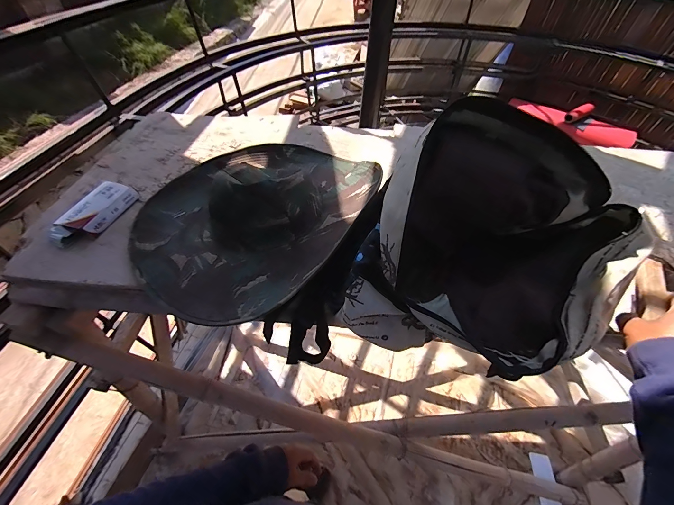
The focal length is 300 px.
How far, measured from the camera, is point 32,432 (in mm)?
997

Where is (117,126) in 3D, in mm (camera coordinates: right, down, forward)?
(-898, -517, 1208)

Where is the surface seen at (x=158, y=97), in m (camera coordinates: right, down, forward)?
(-0.823, -0.716, 1.362)

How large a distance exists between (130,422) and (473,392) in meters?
1.524

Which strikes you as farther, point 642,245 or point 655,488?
point 642,245

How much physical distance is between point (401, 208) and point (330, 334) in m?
1.303

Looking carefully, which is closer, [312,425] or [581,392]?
[312,425]

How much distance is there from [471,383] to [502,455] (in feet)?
0.936

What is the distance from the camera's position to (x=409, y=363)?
1464 millimetres

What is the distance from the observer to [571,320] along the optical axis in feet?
1.111

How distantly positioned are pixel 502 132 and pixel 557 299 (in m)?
0.209

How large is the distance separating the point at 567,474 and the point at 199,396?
1.407m

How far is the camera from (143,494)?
393 millimetres

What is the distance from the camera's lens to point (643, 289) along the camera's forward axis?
0.382m

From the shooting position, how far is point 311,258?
1.530ft

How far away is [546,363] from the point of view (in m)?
0.309

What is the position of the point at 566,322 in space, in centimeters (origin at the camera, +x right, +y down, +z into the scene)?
(26.4, 8.1, 33.9)

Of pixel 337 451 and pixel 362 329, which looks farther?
pixel 337 451

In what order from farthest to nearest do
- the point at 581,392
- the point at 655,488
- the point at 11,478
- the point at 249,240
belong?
the point at 581,392, the point at 11,478, the point at 249,240, the point at 655,488

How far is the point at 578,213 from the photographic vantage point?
345 mm

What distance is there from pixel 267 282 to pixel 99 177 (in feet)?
1.553

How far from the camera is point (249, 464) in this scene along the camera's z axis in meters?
0.469

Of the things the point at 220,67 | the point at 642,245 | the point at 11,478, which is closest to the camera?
the point at 642,245
